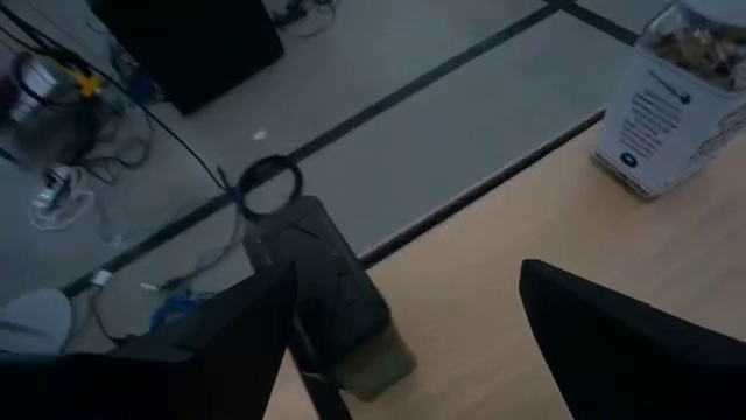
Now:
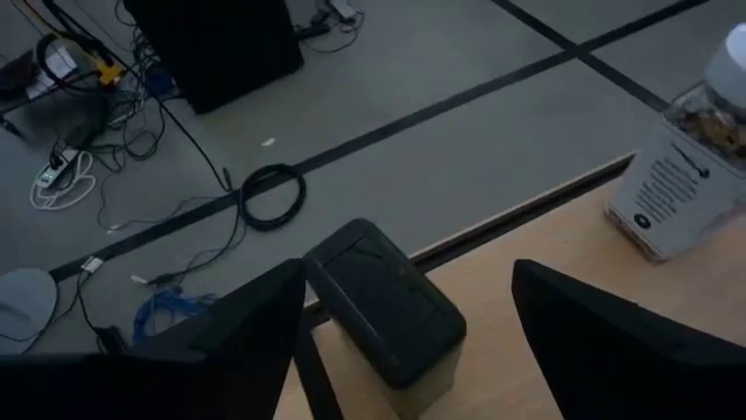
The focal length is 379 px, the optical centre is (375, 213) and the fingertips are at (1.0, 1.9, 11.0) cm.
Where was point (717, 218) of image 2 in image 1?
[704, 145]
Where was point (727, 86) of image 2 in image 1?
[700, 3]
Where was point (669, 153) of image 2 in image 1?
[648, 83]
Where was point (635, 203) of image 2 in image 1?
[620, 142]
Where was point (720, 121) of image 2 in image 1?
[698, 39]
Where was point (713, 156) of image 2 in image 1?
[694, 79]
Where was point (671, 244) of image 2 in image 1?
[661, 179]
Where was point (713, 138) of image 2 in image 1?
[692, 59]
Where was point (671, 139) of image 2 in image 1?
[649, 67]
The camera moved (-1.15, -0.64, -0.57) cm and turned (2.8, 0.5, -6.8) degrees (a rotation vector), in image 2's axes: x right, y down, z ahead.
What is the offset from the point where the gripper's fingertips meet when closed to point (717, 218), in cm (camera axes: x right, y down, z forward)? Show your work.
Same point in image 1: (704, 145)
Lens distortion: small
Without the rotation = (704, 145) rotated by (-2.8, -0.5, 6.8) degrees = (701, 203)
Disparity in x = 701 - 717 = -16 px
Pixels from centre = 701 - 375 = 326 px
Depth = (focal length × move right - pixels from centre × move ahead) / disparity = (379 × (-1.15) - 326 × (-0.57)) / (-16) = (-435.85 - (-185.82)) / (-16) = -250.03 / (-16) = 15.6 cm
Right of the camera ≈ 14.3 cm
Down from the camera ≈ 0.2 cm
From the fingertips = (right, down, depth) - fingertips = (14.3, 0.2, 15.6) - (1.0, 1.9, 11.0) = (13.3, -1.7, 4.6) cm
Is that point where the fingertips would close? no
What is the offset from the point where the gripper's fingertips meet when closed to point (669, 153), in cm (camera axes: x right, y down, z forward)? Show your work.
Same point in image 1: (648, 83)
Lens distortion: small
Without the rotation = (648, 83) rotated by (-2.8, -0.5, 6.8) degrees = (652, 136)
Disparity in x = 652 - 669 = -17 px
Pixels from centre = 652 - 375 = 277 px
Depth = (focal length × move right - pixels from centre × move ahead) / disparity = (379 × (-1.15) - 277 × (-0.57)) / (-17) = (-435.85 - (-157.89)) / (-17) = -277.96 / (-17) = 16.4 cm
Right of the camera ≈ 12.9 cm
Down from the camera ≈ -2.6 cm
From the fingertips = (right, down, depth) - fingertips = (12.9, -2.6, 16.4) - (1.0, 1.9, 11.0) = (11.9, -4.5, 5.4) cm
Is that point where the fingertips would close? no
